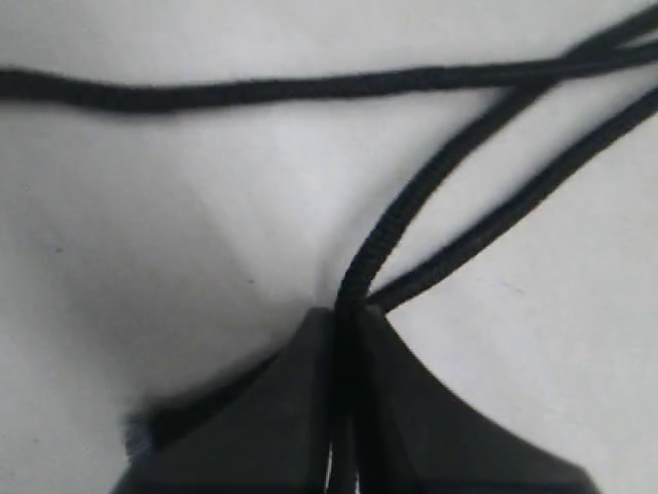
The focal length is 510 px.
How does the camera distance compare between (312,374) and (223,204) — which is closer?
(312,374)

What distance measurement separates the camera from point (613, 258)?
0.527ft

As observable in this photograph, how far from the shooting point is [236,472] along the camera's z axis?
53mm

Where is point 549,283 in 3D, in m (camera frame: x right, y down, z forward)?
(0.068, 0.017, 0.156)

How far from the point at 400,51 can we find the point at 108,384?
0.115 m

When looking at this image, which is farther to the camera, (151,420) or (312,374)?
(151,420)

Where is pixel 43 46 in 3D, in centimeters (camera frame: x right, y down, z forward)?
(-6.5, -4.1, 11.7)

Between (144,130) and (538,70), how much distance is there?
0.106m

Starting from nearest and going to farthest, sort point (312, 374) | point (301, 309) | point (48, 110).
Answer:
point (312, 374), point (48, 110), point (301, 309)

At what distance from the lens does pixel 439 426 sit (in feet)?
0.221

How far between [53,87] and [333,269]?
0.081 metres

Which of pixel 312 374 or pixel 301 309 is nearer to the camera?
pixel 312 374

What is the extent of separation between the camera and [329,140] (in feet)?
0.443

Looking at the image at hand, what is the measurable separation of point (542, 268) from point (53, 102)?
0.460 feet

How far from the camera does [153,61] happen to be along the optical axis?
0.123 metres

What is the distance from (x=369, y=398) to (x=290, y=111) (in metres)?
0.076

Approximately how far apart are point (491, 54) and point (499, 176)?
0.112ft

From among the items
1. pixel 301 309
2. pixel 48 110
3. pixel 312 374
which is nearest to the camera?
pixel 312 374

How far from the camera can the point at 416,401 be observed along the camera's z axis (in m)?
0.075

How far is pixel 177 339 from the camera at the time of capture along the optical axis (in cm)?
13.2

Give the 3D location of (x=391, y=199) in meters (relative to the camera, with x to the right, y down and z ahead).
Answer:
(0.018, -0.008, 0.141)

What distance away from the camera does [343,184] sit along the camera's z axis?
138mm

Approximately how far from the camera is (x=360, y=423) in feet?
0.336
